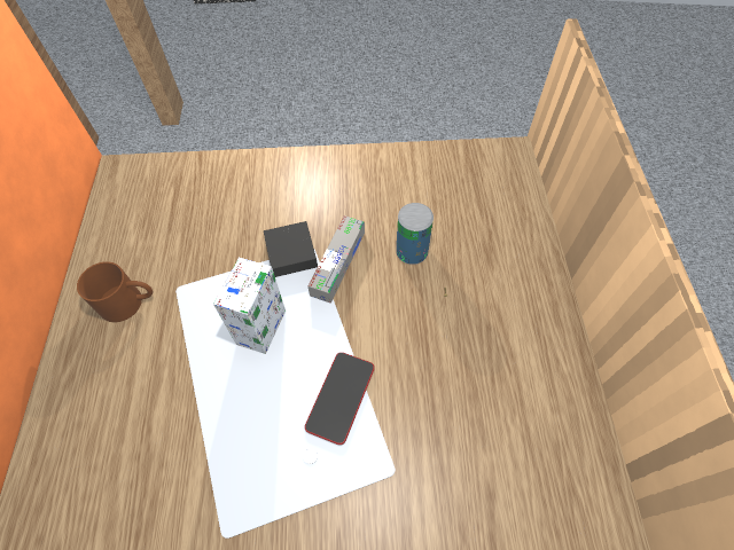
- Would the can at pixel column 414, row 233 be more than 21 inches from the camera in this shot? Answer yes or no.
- Yes
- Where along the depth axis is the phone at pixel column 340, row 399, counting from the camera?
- Around 35.2 inches
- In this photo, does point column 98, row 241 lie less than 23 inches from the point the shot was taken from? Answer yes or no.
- No
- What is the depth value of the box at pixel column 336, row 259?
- Around 39.6 inches
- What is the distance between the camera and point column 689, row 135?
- Around 86.6 inches
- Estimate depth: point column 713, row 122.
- Around 88.2 inches
